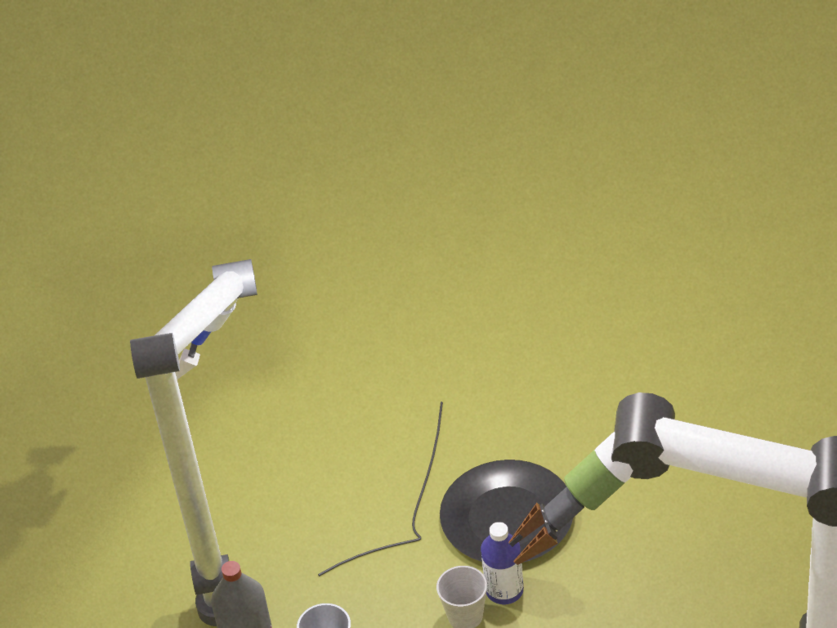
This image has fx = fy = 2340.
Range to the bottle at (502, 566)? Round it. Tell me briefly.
Around 4.0 meters.
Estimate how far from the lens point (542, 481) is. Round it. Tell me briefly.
Close to 4.2 meters.
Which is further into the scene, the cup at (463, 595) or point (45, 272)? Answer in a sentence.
My answer is point (45, 272).
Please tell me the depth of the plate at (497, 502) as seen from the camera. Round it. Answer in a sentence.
It's about 4.2 meters away.
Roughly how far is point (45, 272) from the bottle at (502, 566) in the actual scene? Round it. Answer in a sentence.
I get 1.3 meters.
